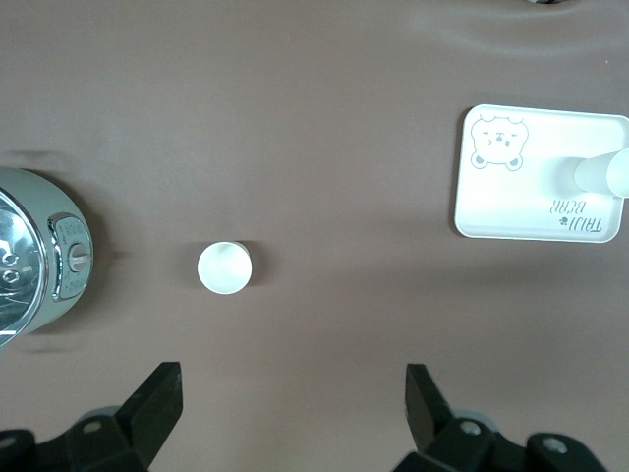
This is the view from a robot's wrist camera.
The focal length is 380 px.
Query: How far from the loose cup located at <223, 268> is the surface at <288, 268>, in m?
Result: Roughly 0.125 meters.
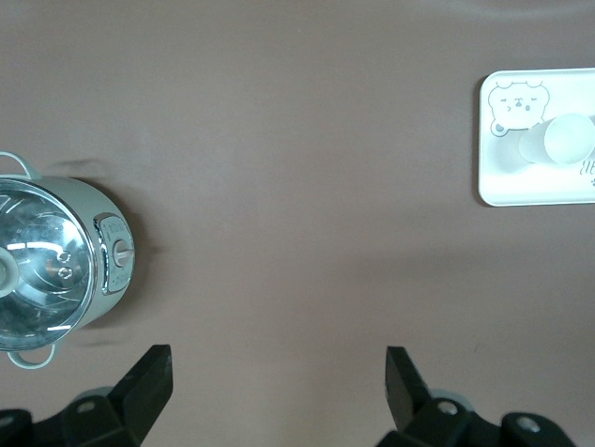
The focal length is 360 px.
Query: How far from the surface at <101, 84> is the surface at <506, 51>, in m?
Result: Roughly 0.672 meters.
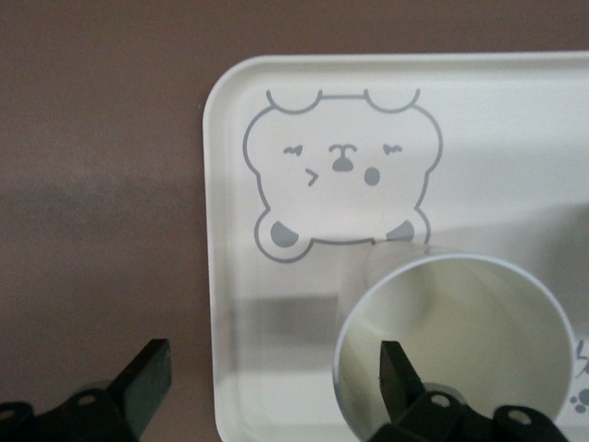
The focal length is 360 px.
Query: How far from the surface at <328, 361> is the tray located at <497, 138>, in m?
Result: Roughly 0.150 meters.
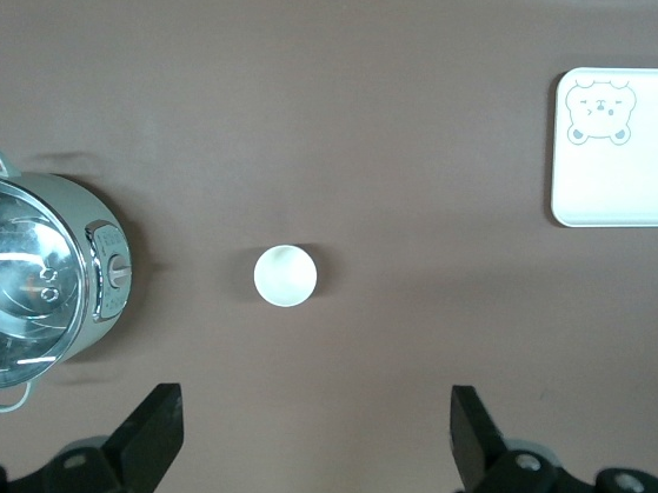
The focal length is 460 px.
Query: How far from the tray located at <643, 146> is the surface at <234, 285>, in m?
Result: Roughly 0.617 meters.
